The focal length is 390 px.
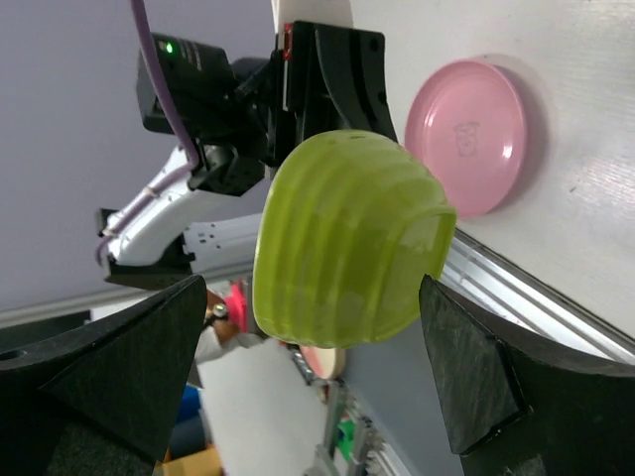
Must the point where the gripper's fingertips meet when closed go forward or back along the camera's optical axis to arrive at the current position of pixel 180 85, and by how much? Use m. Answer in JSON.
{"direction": "forward", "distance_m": 0.113}

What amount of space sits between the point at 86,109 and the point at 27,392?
0.746 meters

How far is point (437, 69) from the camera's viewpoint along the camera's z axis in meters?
0.545

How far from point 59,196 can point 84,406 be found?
0.772m

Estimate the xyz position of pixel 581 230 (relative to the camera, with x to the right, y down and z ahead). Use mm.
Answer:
(268, -6, 403)

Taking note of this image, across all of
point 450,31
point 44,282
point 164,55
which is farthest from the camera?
point 44,282

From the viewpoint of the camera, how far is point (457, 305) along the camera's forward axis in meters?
0.109

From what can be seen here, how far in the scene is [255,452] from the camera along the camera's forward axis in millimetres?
2703

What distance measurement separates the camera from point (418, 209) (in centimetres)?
15.3

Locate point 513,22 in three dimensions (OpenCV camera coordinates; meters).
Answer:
(0.212, -0.241, 0.434)

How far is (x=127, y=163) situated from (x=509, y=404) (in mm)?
794

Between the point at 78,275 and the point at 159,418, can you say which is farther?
the point at 78,275

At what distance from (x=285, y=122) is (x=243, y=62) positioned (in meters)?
0.096

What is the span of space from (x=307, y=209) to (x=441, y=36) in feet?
1.633

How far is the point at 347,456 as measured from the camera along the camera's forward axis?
1.000 m

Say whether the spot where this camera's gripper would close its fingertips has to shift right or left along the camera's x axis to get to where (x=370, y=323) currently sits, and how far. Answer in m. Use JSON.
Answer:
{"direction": "right", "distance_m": 0.023}

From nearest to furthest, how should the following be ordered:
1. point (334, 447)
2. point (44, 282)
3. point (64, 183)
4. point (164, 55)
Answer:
point (164, 55) < point (64, 183) < point (44, 282) < point (334, 447)

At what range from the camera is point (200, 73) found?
0.881 ft

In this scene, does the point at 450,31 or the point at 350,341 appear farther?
the point at 450,31

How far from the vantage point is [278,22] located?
0.757ft

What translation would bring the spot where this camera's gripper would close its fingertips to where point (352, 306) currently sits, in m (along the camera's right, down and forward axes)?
(0.016, 0.009, 0.001)

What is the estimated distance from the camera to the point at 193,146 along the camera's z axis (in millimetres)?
334

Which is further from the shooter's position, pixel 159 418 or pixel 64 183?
pixel 64 183

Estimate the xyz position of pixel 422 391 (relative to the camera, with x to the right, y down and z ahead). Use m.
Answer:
(0.171, 0.273, 0.683)

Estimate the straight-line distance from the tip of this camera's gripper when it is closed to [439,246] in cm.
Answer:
6.7

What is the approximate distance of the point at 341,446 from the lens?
103.0 centimetres

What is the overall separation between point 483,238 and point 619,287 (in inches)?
6.52
